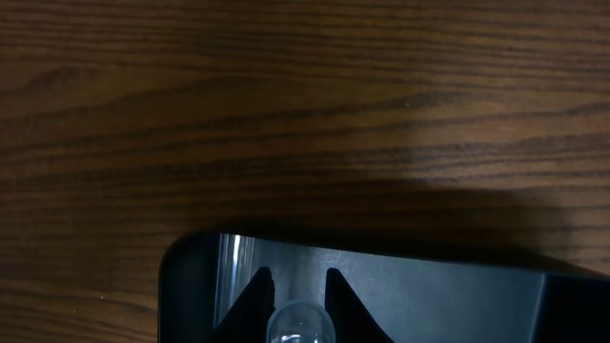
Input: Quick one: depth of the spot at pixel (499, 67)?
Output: 14.7 centimetres
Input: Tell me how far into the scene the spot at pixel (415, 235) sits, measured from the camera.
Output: 15.7 centimetres
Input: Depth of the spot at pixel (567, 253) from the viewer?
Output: 15.4 centimetres
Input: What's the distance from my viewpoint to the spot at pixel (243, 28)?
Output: 15.3 centimetres
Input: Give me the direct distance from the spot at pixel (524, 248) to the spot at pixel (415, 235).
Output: 5.5 centimetres
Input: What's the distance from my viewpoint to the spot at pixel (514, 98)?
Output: 14.8 centimetres
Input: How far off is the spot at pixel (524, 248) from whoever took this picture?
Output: 15.5 centimetres
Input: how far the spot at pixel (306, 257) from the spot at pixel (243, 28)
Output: 12.0 centimetres
